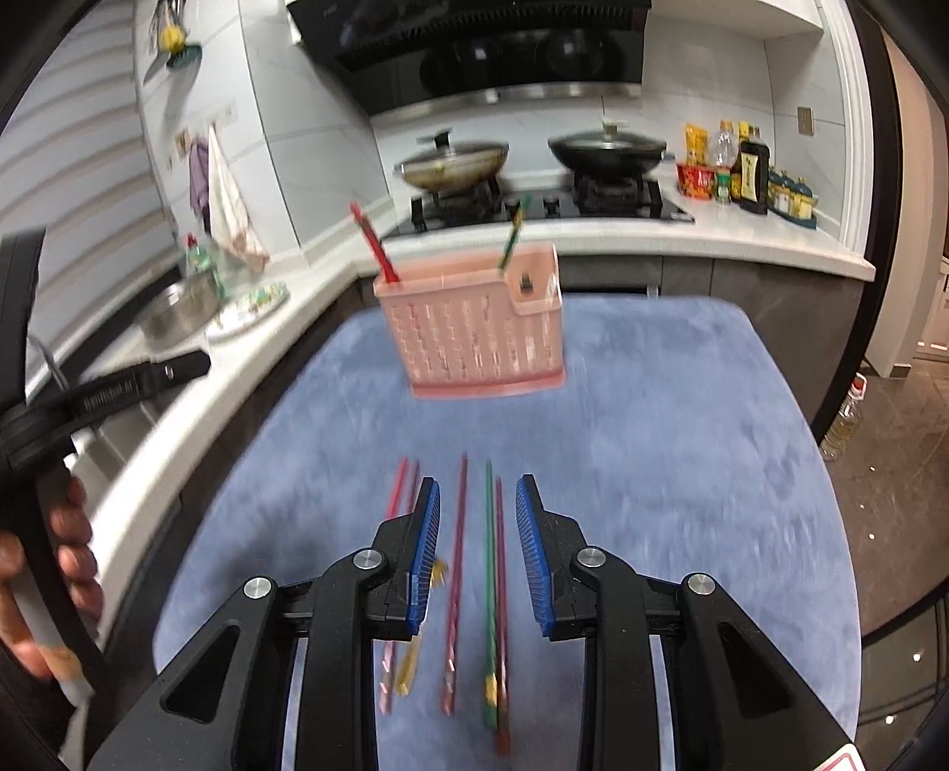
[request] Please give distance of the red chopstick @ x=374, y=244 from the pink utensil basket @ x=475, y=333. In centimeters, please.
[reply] roughly 15.3 centimeters
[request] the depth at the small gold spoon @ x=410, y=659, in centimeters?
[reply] roughly 22.1 centimeters
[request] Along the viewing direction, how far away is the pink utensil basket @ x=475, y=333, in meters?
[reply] roughly 0.370 meters
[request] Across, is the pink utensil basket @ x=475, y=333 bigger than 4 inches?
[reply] yep
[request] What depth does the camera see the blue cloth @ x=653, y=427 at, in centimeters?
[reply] roughly 34.1 centimeters
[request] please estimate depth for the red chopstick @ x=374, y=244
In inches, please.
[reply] roughly 14.6 inches
